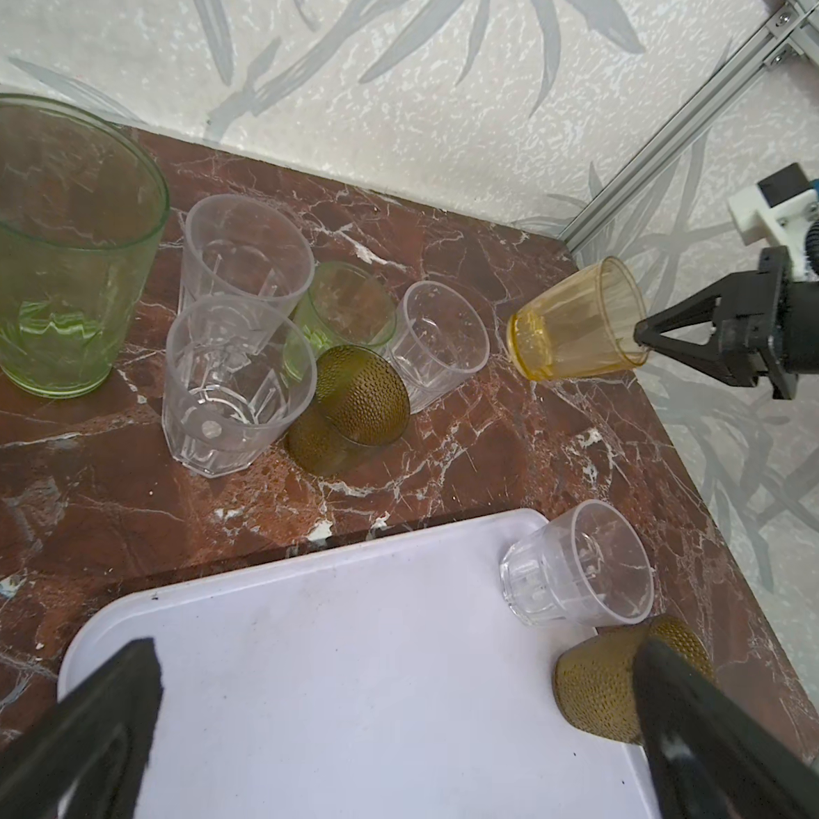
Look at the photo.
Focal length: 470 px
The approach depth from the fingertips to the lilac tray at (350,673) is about 135mm.
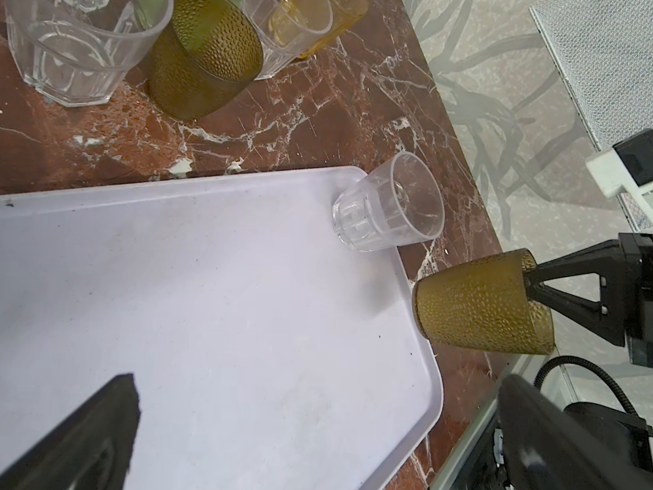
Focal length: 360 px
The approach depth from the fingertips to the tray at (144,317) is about 116mm.
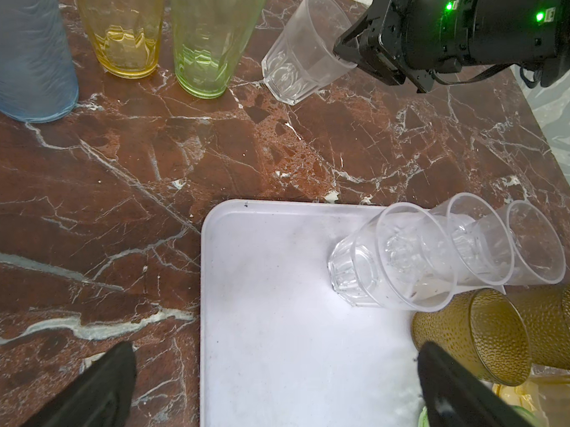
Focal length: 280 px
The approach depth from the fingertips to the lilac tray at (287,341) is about 113mm.
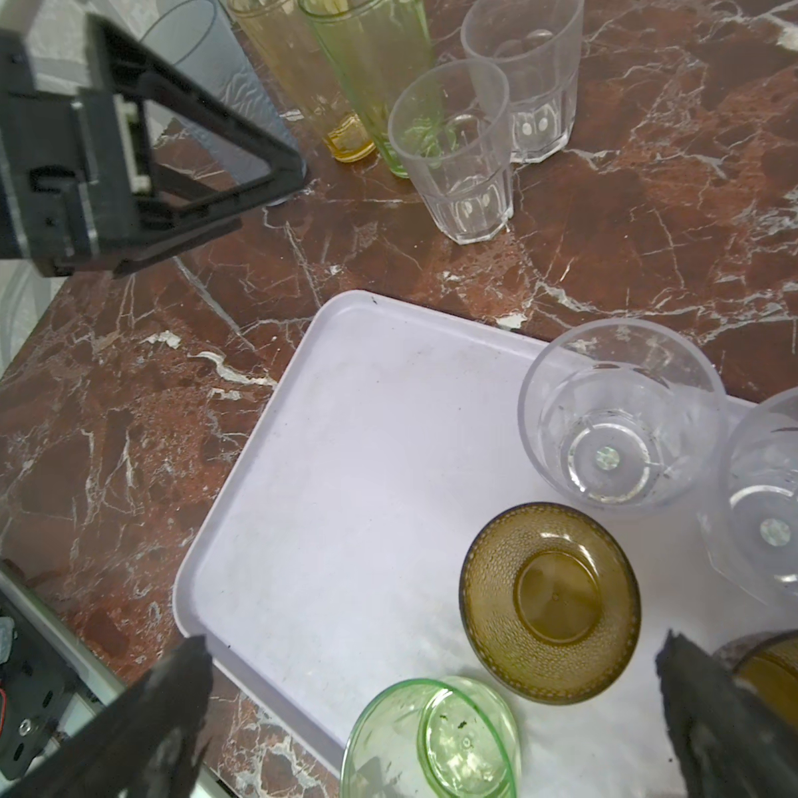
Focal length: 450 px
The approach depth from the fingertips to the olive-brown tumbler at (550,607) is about 117mm.
